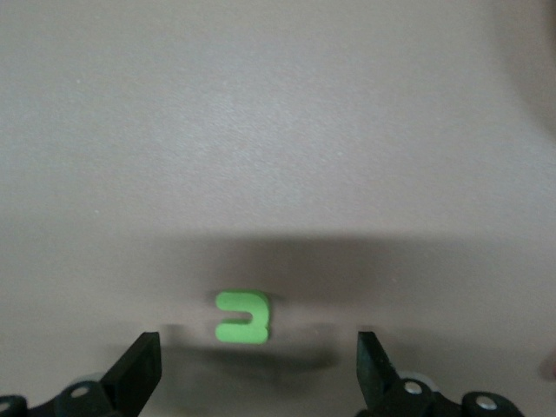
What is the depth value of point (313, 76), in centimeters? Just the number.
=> 15.4
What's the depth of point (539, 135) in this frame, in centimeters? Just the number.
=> 15.1
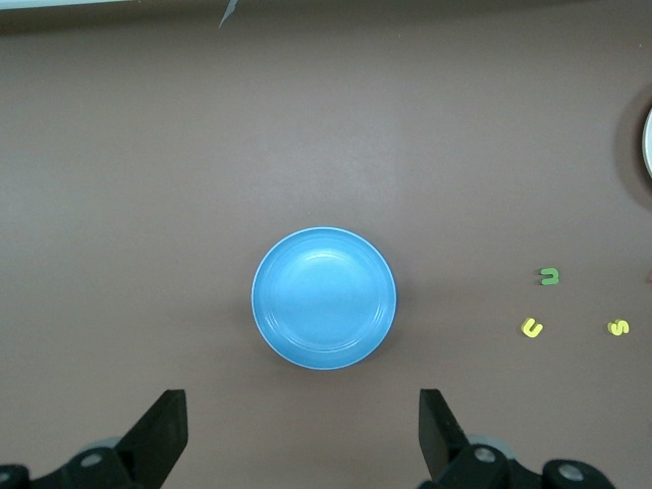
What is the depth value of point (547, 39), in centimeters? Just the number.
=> 53.6
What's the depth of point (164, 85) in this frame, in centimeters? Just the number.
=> 54.9
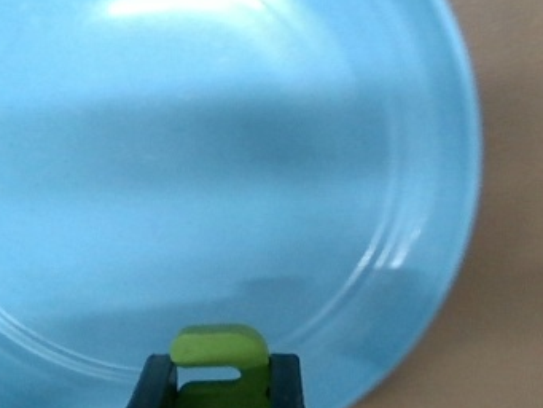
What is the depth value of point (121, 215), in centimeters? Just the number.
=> 20.1
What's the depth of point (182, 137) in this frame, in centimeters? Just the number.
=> 19.4
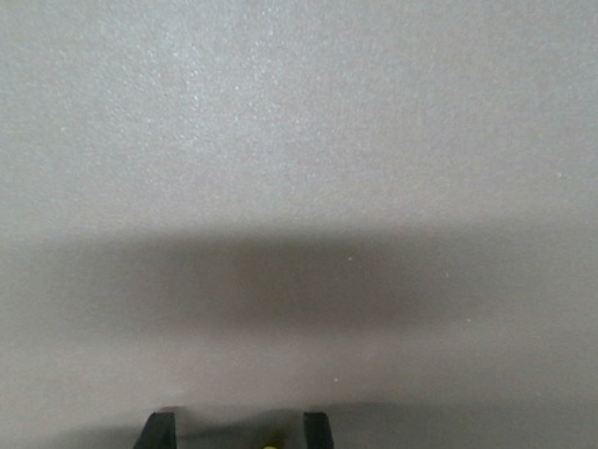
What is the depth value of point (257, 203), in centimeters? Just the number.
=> 15.3
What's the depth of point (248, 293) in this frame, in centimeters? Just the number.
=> 15.5
